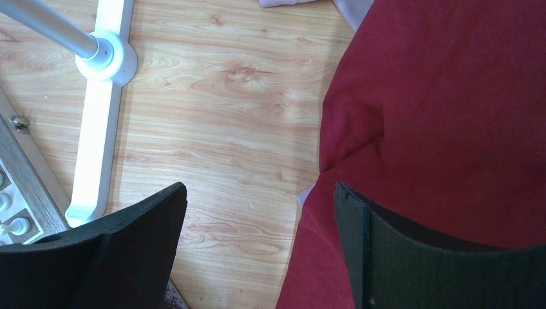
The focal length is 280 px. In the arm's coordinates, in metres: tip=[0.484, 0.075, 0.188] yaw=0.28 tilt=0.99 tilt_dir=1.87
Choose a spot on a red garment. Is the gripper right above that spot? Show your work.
Red garment: pixel (433, 130)
Spot straight below the gripper: (270, 187)
Error right in the picture ~ 0.113 m
Error up in the picture ~ 0.039 m
Picture right, in the arm's axes = (cos(yaw), sin(yaw)) = (cos(0.28), sin(0.28)) = (0.961, 0.276)
Picture up, in the arm's axes = (-sin(yaw), cos(yaw)) = (-0.276, 0.961)
Move = error right * picture right + error up * picture up = 0.113 * (0.961, 0.276) + 0.039 * (-0.276, 0.961) = (0.098, 0.069) m
New position = tip + move = (0.484, 0.075) + (0.098, 0.069) = (0.582, 0.144) m
Distance to move = sqrt(0.098**2 + 0.069**2) = 0.120 m
Lined up (within 0.02 m)? 0.120 >= 0.02, so no
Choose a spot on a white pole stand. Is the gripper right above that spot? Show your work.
White pole stand: pixel (109, 69)
Spot straight below the gripper: (270, 187)
Error right in the picture ~ -0.174 m
Error up in the picture ~ 0.126 m
Picture right, in the arm's axes = (cos(yaw), sin(yaw)) = (cos(0.28), sin(0.28)) = (0.961, 0.276)
Picture up, in the arm's axes = (-sin(yaw), cos(yaw)) = (-0.276, 0.961)
Move = error right * picture right + error up * picture up = -0.174 * (0.961, 0.276) + 0.126 * (-0.276, 0.961) = (-0.202, 0.073) m
New position = tip + move = (0.484, 0.075) + (-0.202, 0.073) = (0.282, 0.148) m
Distance to move = sqrt((-0.202)**2 + 0.073**2) = 0.215 m
Lined up (within 0.02 m)? 0.215 >= 0.02, so no
